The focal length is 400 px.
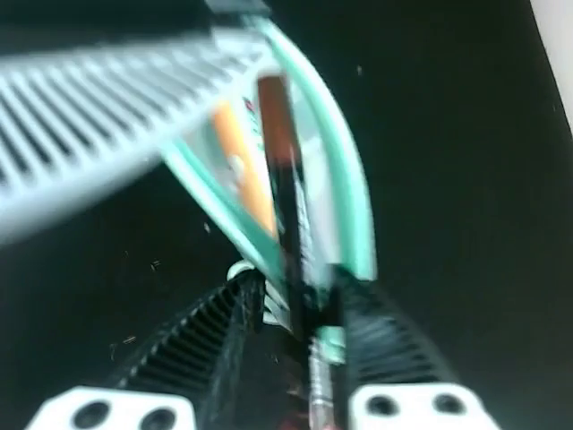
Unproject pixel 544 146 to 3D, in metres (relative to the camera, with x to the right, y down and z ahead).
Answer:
(0.229, -0.064, 0.374)

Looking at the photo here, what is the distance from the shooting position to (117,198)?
10.08 inches

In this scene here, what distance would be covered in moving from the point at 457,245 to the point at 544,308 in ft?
0.377

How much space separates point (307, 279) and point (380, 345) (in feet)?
0.119

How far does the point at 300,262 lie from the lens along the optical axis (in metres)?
0.122

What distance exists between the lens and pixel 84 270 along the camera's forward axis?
249 mm

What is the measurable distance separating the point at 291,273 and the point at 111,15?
0.756 feet

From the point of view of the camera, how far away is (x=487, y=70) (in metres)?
0.355

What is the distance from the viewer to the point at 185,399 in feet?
0.250

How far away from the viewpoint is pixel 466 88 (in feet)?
1.141

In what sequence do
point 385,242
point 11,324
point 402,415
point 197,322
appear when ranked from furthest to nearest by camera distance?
point 385,242 → point 11,324 → point 197,322 → point 402,415

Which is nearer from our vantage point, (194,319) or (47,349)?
(194,319)

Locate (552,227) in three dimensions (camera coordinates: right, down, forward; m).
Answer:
(0.238, 0.011, 0.376)

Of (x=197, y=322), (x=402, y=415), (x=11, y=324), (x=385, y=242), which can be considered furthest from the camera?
(x=385, y=242)

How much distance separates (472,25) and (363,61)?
0.378 feet

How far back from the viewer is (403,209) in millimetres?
325

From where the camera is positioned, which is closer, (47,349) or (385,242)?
(47,349)

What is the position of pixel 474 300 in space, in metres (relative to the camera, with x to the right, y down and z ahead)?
(0.152, 0.073, 0.346)

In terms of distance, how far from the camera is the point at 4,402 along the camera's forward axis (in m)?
0.233

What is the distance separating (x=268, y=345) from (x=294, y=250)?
18.3cm

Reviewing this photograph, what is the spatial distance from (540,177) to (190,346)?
1.237ft

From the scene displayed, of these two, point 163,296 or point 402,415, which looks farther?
point 163,296

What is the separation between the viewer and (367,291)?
11.5cm
